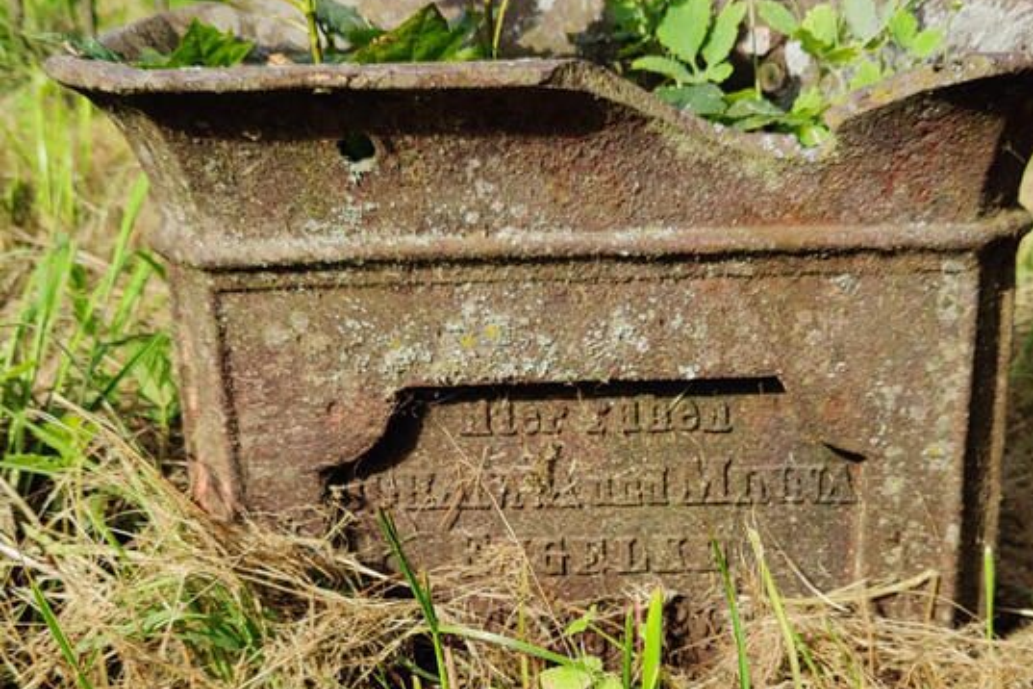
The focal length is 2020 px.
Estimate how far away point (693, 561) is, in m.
1.11
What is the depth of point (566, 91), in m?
0.97
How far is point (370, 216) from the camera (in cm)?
101.3
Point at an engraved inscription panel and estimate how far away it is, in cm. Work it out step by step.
Pixel: (614, 482)
Edge pixels: (356, 474), (858, 495)
Apparent span = sqrt((858 - 356)^2 + (495 - 474)^2) = 502 px
Actual span: about 27.2 cm
Depth = focal length * actual span / apparent span = 2020 * 27.2 / 502 = 109.5 cm
